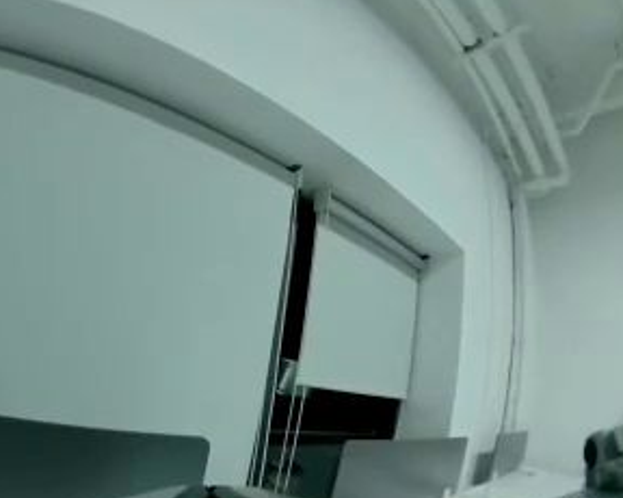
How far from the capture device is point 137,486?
36.7cm

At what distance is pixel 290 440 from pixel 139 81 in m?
1.09

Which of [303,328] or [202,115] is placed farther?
[303,328]

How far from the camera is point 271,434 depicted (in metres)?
0.86

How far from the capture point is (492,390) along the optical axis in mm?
1704

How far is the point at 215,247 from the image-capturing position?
2.582 ft

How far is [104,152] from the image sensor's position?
63.8 cm

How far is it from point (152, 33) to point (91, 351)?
705mm

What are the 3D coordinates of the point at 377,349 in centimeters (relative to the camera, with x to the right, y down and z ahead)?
(27.4, 38.9, 130.0)

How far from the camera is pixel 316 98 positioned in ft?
3.18

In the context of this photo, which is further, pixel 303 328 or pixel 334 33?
pixel 334 33

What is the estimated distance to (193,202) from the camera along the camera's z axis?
771 millimetres

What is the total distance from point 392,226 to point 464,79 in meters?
1.32

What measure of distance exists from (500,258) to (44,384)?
2359 mm

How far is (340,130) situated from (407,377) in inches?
42.24

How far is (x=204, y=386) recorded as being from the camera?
27.09 inches

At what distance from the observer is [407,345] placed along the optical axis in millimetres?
1475

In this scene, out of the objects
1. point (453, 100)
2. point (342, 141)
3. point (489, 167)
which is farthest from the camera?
point (489, 167)

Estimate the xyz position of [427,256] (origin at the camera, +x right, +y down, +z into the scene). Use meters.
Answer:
(0.556, 0.026, 1.634)

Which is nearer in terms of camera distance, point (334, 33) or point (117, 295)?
point (117, 295)

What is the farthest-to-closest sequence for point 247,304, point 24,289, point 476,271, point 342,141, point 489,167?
point 489,167 > point 476,271 > point 342,141 > point 247,304 > point 24,289

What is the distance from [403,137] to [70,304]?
4.168 ft

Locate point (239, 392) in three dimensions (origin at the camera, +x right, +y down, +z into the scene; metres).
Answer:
(-0.169, 0.360, 0.751)
